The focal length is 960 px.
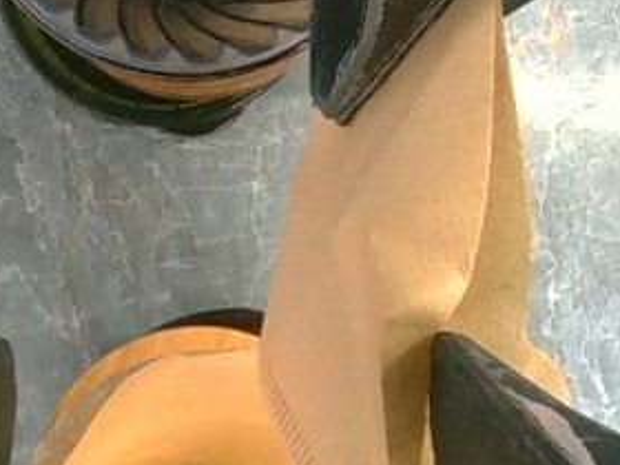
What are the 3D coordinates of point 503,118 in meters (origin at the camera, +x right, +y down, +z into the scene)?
(0.029, -0.017, 0.149)

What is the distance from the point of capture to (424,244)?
0.478ft

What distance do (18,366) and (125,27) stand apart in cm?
18.0

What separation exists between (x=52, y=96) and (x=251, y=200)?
89 millimetres

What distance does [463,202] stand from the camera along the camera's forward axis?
145 millimetres

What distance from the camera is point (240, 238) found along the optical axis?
0.380 m

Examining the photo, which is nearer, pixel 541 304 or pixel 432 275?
pixel 432 275

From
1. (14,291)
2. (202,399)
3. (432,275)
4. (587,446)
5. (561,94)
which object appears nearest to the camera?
(587,446)

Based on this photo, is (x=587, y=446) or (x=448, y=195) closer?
(x=587, y=446)

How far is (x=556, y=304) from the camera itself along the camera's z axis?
393 millimetres

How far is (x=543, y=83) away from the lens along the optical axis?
39.3 cm

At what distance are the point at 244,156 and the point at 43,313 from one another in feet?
0.332

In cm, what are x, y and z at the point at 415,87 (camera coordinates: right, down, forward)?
(1.6, -2.3, 15.3)

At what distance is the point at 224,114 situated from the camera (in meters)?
0.370

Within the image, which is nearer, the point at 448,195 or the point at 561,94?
the point at 448,195

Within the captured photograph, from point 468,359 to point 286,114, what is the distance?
10.28 inches

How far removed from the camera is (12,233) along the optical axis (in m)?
0.371

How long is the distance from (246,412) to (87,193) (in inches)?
6.56

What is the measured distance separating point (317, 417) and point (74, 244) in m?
0.240

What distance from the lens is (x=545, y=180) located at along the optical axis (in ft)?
1.290

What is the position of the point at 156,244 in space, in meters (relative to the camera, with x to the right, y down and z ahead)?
(-0.062, 0.005, 0.376)

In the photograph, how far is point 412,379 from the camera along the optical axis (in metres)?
0.145

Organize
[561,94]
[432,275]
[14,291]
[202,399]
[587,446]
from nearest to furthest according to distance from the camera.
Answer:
1. [587,446]
2. [432,275]
3. [202,399]
4. [14,291]
5. [561,94]
